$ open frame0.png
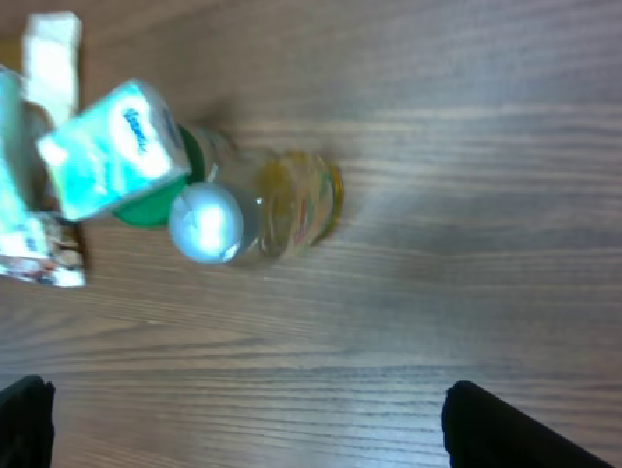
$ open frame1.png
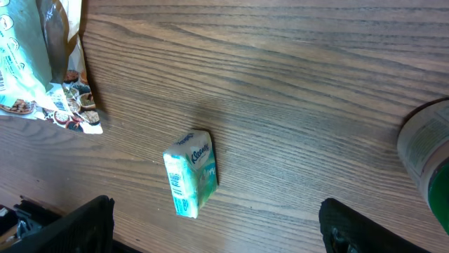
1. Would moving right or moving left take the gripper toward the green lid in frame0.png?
Left
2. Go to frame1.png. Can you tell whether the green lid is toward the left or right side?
Right
